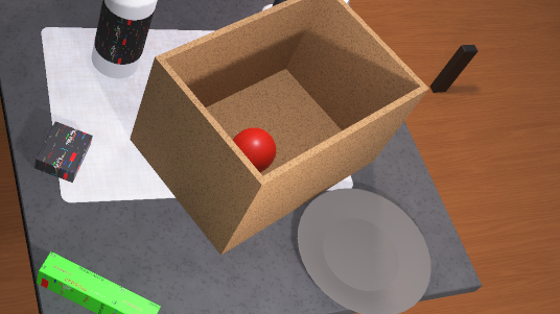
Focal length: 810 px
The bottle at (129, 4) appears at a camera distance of 1.3 metres.
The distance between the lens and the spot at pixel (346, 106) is 1.5 metres.
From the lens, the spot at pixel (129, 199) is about 1.3 metres away.
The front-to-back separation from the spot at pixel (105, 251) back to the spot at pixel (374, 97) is 0.2 metres.
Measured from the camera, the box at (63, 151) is 1.3 metres away.
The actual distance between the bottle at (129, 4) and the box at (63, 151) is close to 0.3 metres.
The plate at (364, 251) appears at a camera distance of 1.4 metres.
